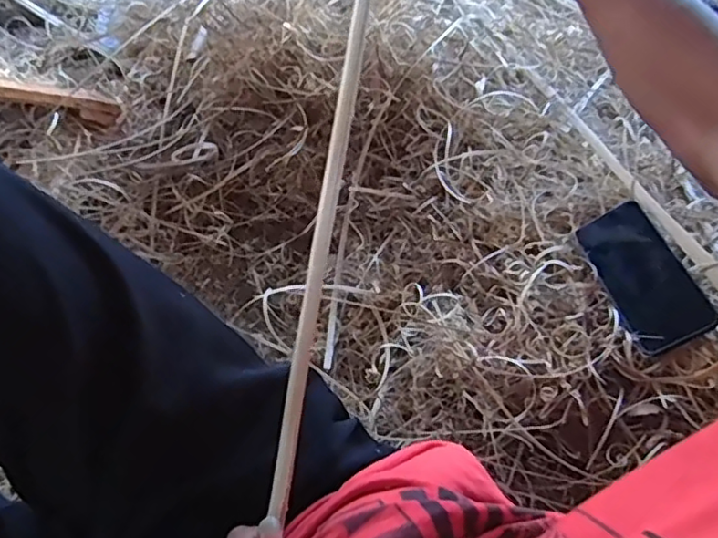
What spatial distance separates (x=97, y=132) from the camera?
0.845 m

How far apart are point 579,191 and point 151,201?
0.566 m

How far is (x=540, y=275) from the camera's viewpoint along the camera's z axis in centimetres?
69.0

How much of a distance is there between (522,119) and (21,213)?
2.171 ft

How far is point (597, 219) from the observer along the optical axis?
74.0 centimetres

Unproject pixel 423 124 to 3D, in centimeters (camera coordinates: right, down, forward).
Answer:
(8.7, -19.4, 83.1)

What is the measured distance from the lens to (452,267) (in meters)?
0.775

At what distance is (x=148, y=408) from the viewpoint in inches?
13.61

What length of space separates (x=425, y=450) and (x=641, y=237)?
383mm

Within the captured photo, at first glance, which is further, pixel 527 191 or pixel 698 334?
pixel 527 191

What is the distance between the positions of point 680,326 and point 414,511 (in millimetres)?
392

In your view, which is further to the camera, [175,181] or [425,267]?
[175,181]

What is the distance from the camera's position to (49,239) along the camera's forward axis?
0.313 metres

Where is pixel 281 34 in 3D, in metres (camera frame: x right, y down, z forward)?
(-0.104, -0.316, 0.836)

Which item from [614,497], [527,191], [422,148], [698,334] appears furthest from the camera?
[422,148]

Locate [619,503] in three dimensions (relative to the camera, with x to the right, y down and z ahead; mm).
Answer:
(139, 126, 326)

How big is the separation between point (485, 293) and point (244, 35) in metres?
0.488

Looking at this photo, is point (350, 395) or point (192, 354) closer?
point (192, 354)

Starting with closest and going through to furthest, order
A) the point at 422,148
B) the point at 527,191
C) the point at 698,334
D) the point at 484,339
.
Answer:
the point at 698,334 < the point at 484,339 < the point at 527,191 < the point at 422,148

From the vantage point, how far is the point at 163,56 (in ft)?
3.119

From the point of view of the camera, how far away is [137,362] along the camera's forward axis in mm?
340

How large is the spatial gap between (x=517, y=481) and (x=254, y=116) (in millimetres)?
603

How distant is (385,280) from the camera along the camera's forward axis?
800mm
